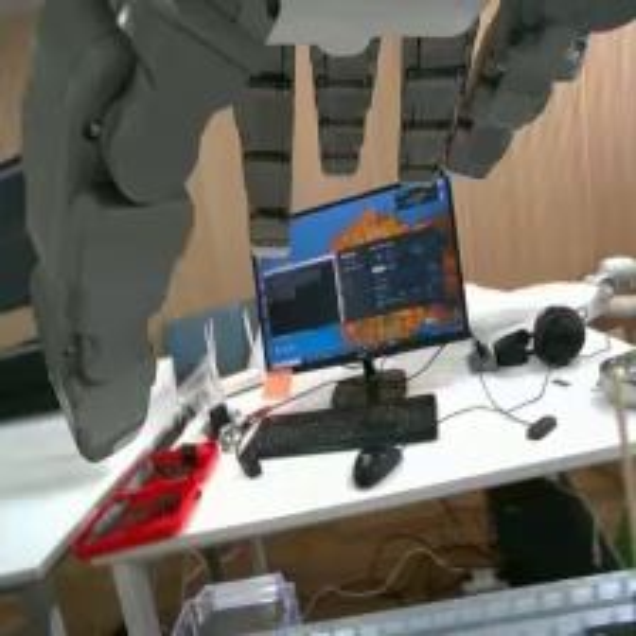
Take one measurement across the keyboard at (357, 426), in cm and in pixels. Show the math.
True size ≈ 42.6 cm
Edge pixels: (252, 442), (435, 416)
Apparent size = √((435 − 252)² + (442 − 416)²) = 185 px
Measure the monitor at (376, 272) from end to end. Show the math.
True size ≈ 54.0 cm
Edge pixels: (258, 291), (459, 259)
Apparent size = √((459 − 258)² + (291 − 259)²) = 204 px
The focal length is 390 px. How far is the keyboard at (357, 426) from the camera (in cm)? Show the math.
Depth = focal length × true size / apparent size = 390 × 42.6 / 185 = 89.8 cm
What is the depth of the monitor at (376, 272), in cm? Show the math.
Depth = focal length × true size / apparent size = 390 × 54.0 / 204 = 103.2 cm
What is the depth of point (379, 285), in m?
1.02
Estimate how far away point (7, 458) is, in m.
1.02
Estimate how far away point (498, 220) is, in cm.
240.2
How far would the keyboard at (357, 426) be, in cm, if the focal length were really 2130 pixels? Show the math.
Depth = focal length × true size / apparent size = 2130 × 42.6 / 185 = 490.5 cm
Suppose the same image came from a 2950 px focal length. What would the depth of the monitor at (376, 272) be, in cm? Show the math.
Depth = focal length × true size / apparent size = 2950 × 54.0 / 204 = 780.9 cm
